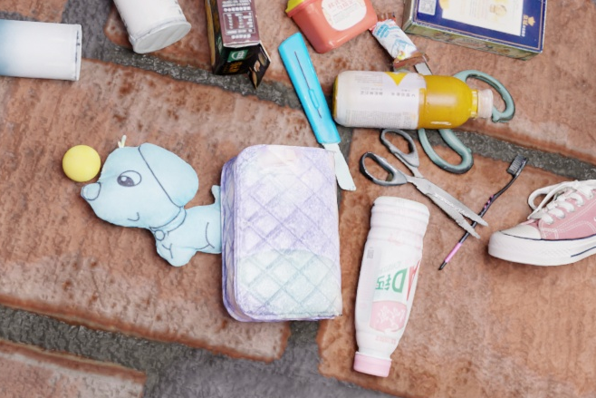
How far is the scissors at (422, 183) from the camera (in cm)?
101.0
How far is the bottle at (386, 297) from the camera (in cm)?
94.9
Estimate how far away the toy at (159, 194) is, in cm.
92.2
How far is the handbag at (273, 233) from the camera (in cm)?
93.0
